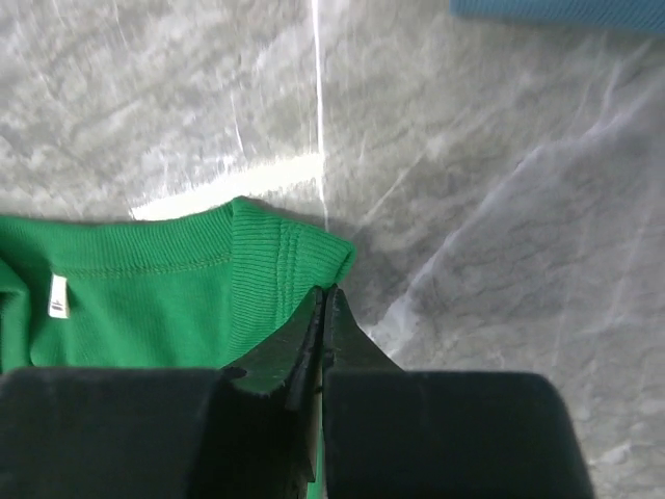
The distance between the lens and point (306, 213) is 16 cm.
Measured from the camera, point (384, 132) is 15 cm away.
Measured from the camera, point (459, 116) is 14 cm away.
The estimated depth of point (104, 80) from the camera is 16 cm.
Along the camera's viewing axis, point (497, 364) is 16 cm out.
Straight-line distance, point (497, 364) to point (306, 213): 10 cm.
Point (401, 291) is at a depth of 16 cm.
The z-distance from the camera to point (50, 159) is 17 cm.
